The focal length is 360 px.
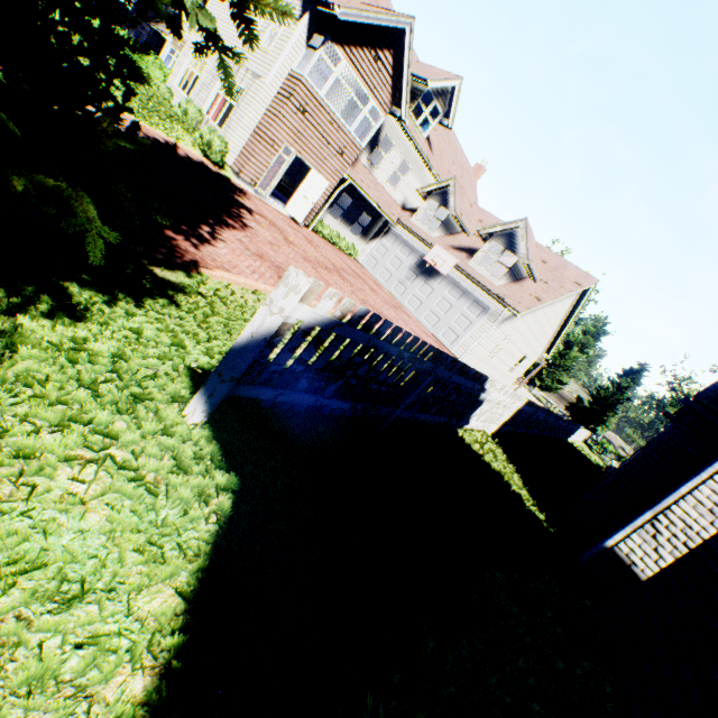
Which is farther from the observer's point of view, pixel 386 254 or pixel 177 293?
pixel 386 254

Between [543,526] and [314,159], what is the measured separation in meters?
16.4

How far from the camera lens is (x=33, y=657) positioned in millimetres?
1359

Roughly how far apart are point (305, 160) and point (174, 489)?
16842 mm

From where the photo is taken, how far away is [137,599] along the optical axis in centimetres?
176

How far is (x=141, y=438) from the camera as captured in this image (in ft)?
7.52

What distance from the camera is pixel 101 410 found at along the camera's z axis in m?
2.45

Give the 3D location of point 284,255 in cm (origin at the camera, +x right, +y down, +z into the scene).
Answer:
(-224, -311, 1076)

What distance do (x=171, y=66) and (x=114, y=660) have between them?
3731 cm

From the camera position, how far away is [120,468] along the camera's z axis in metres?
2.16

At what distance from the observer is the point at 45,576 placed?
1629 mm

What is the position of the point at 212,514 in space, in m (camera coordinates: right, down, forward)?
(-0.94, 1.00, 2.31)

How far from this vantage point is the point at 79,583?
5.51ft

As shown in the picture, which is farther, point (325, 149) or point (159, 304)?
point (325, 149)

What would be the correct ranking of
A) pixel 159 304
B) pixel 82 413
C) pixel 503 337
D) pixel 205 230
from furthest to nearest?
pixel 503 337
pixel 205 230
pixel 159 304
pixel 82 413

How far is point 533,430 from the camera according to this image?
43.6 feet

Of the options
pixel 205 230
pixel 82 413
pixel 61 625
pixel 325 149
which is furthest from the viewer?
pixel 325 149

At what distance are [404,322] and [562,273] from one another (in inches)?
409

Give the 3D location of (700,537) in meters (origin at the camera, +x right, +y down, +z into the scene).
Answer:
(4.84, 2.54, 5.09)

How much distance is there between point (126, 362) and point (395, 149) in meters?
20.4

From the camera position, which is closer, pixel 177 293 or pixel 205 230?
pixel 177 293

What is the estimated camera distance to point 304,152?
15.7 m

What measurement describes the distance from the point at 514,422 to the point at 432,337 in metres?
8.77
